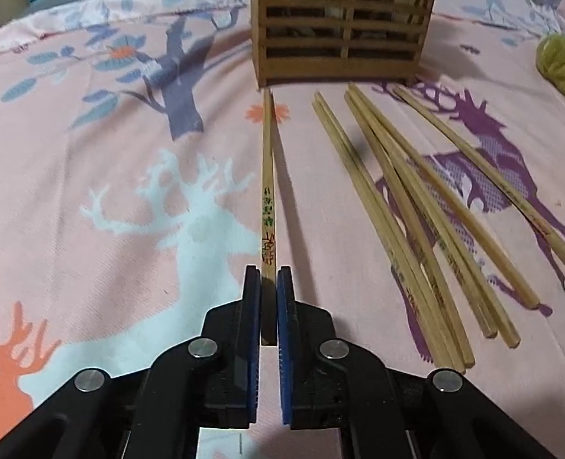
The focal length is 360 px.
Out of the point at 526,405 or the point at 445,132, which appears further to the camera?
the point at 445,132

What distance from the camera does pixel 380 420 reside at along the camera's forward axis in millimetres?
58

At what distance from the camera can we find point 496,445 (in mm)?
49

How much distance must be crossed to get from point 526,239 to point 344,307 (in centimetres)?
13.2

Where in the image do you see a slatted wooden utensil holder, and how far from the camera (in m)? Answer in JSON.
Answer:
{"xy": [338, 19], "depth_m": 0.238}

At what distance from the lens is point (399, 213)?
0.201 metres

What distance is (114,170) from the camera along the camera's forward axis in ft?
0.674

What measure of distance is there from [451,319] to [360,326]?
0.047 m

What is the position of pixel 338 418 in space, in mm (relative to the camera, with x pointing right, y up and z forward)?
(11, -38, 66)

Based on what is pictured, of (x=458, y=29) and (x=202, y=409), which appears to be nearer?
(x=202, y=409)

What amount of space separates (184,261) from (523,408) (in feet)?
0.615

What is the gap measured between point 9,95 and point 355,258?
330 mm

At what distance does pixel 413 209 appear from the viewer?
204mm

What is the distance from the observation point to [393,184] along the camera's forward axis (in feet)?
0.688

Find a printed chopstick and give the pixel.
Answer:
(268, 186)

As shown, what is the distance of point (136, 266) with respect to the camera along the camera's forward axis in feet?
0.555

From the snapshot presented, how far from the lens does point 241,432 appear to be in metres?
0.130

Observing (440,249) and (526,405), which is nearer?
(526,405)

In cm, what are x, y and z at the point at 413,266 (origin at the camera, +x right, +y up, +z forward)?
(6.7, -2.0, 17.8)
